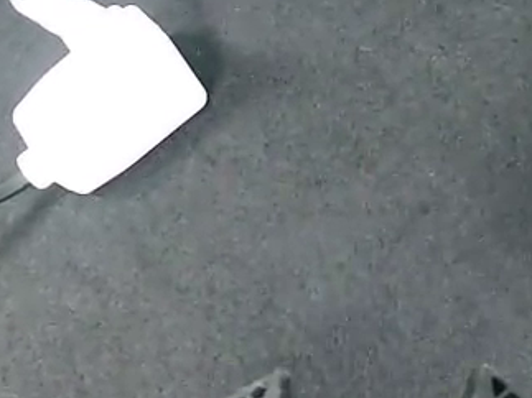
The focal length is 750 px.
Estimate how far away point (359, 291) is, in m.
0.195
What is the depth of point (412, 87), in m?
0.196
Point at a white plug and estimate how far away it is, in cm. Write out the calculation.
Pixel: (122, 89)
Endpoints: (39, 83), (197, 79)
Size in pixels = sqrt((197 - 39)^2 + (83 - 79)^2) = 158 px
True size ≈ 4.5 cm
Distance from the camera = focal length * true size / size in pixels = 750 * 4.5 / 158 = 21.4 cm
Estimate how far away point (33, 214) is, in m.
0.226
